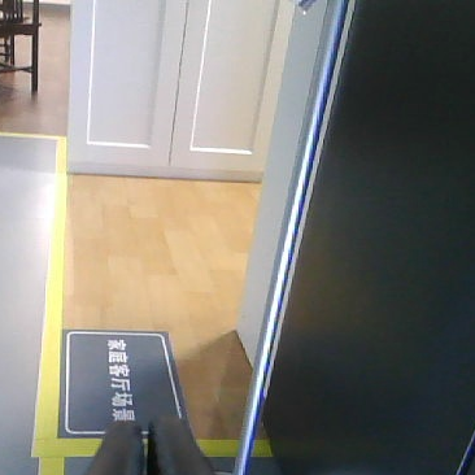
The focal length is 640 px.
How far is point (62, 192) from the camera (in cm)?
280.7
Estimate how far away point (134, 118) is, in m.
2.976
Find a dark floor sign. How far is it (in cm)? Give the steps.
Location: (120, 373)
Opposite edges: (61, 382), (177, 382)
Span in the image = 177 − 61 = 116 px
Real span ≈ 29.7 cm
Depth = focal length × real span / span in the image = 640 × 29.7 / 116 = 163.9 cm
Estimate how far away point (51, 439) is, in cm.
144.7
